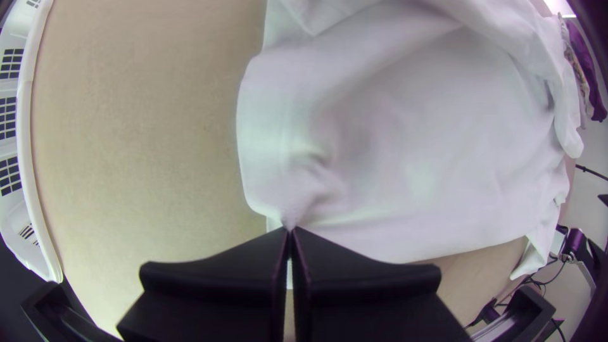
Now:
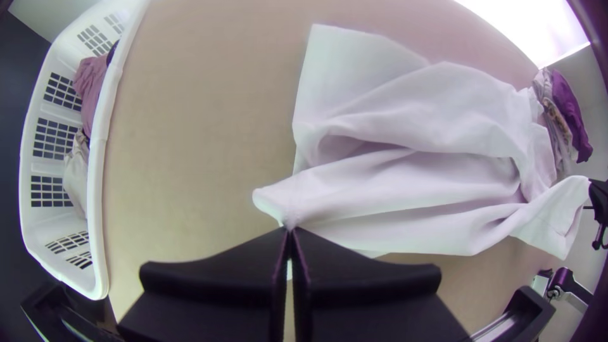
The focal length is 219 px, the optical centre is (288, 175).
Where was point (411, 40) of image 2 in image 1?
out of view
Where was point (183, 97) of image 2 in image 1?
out of view
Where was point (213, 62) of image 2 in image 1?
out of view
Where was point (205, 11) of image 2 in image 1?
out of view
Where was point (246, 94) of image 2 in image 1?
out of view
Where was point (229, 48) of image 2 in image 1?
out of view
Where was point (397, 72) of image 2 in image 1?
out of view
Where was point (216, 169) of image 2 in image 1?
[139, 61]
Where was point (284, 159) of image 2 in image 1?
[245, 22]
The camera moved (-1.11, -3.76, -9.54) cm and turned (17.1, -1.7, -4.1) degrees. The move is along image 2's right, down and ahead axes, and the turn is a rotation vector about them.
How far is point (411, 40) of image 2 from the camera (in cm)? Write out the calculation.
Match in image 1: out of view, so can't triangulate
Estimated depth ≈ 23.1 cm
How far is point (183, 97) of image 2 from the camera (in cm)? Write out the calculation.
Match in image 1: out of view, so can't triangulate
Estimated depth ≈ 21.4 cm
